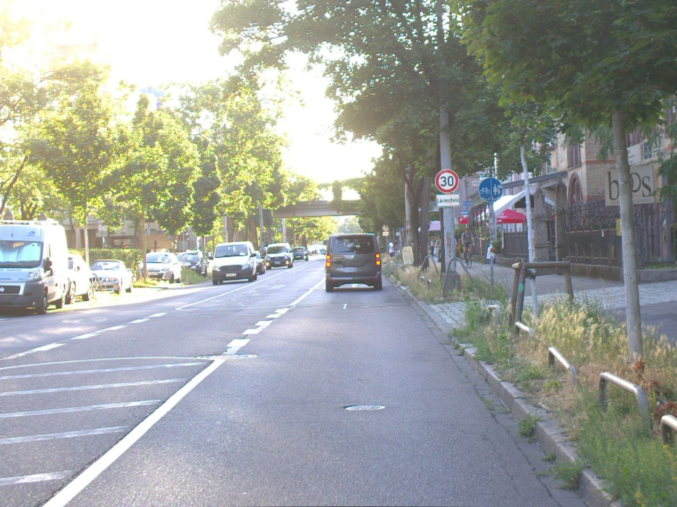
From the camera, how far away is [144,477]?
30.9 feet

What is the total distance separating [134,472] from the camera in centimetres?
966

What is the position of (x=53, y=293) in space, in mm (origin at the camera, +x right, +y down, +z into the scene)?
(-7541, 1037, 38453)

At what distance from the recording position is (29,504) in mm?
8608

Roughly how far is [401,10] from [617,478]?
103ft

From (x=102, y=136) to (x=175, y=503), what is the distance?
42477mm

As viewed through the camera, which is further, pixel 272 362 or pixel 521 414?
pixel 272 362

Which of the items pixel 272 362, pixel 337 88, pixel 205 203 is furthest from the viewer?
pixel 205 203

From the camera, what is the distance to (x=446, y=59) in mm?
34743

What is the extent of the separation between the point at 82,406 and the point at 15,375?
3.76m

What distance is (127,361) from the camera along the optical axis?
18.7 metres

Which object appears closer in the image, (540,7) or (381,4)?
(540,7)

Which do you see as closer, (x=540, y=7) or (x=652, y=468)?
(x=652, y=468)

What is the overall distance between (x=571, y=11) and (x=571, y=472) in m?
3.43

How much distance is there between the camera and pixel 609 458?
26.9 feet

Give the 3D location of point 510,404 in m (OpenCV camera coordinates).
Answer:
(1.61, 1.41, 13.59)

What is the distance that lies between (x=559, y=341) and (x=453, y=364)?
104 inches

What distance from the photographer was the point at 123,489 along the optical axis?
8.98 metres

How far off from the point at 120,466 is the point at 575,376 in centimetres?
488

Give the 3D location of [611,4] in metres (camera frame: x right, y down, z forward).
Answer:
(1.94, -1.76, 10.28)

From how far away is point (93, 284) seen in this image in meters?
47.0

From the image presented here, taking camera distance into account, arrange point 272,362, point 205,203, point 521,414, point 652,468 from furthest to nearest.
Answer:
point 205,203 → point 272,362 → point 521,414 → point 652,468

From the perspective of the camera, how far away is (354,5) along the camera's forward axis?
37569 millimetres
